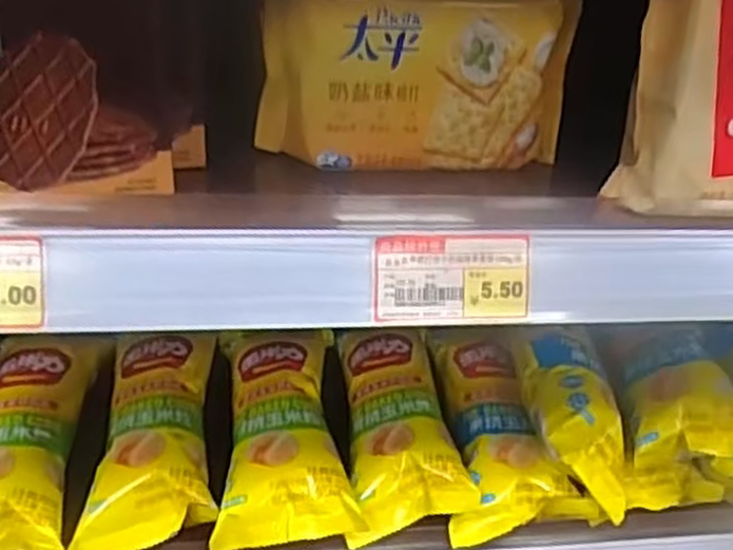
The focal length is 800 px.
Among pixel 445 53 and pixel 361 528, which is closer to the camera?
pixel 445 53

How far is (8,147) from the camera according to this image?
339mm

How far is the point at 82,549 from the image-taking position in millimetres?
424

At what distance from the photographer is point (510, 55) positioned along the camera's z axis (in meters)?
0.399

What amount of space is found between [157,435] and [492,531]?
19.6 centimetres

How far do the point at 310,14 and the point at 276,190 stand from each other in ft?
0.325

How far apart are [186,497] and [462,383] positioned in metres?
0.195

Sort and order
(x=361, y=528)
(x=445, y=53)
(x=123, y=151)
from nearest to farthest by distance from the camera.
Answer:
(x=123, y=151) → (x=445, y=53) → (x=361, y=528)

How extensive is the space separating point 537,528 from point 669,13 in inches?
11.22

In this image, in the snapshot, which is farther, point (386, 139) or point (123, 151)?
point (386, 139)

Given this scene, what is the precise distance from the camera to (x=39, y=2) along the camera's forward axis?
575 mm

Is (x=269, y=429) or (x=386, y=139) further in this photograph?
(x=269, y=429)

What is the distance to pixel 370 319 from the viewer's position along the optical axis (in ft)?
1.152

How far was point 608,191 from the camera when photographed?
397 millimetres

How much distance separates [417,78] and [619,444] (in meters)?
0.233

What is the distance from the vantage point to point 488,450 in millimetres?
469

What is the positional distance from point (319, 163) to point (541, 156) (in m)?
0.126

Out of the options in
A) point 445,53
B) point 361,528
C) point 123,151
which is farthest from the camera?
point 361,528

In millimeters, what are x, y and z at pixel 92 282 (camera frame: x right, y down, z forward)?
(-114, 3, 336)

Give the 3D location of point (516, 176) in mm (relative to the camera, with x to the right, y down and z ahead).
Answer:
(83, -54, 439)

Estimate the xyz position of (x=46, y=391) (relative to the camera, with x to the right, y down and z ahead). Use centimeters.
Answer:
(-19.3, 7.0, 49.0)

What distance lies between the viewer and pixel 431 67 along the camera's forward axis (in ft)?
1.303

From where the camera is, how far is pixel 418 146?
16.41 inches
